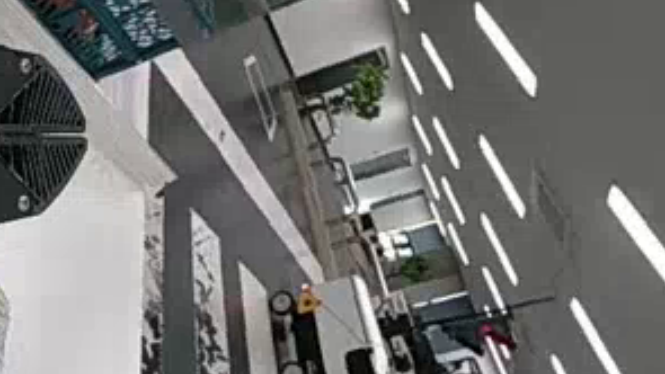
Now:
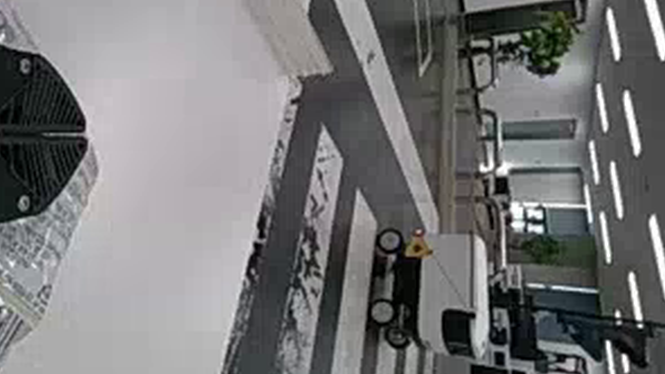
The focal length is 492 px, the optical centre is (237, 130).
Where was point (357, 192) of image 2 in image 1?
[239, 265]
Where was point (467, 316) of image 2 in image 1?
[366, 353]
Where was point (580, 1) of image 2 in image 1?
[381, 51]
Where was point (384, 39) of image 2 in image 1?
[229, 116]
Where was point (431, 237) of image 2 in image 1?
[318, 288]
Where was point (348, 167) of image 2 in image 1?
[225, 244]
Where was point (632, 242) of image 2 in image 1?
[476, 241]
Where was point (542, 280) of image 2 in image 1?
[423, 298]
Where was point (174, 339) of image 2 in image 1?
out of view
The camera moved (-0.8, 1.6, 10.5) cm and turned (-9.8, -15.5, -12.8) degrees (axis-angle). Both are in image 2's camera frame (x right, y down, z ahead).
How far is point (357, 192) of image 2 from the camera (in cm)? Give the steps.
In image 1: (239, 265)
Lens distortion: small
With the camera's turn undone = (239, 265) rotated by (9.8, 15.5, 12.8) degrees = (351, 193)
Shift in x = 351 - 357 = -6 px, too small to triangulate
Depth ≈ 323.9 cm
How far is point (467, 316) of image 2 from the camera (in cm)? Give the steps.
In image 1: (366, 353)
Lens distortion: small
With the camera's turn undone = (366, 353) rotated by (9.8, 15.5, 12.8) degrees = (459, 313)
Shift in x = 459 - 467 = -8 px, too small to triangulate
Depth ≈ 304.3 cm
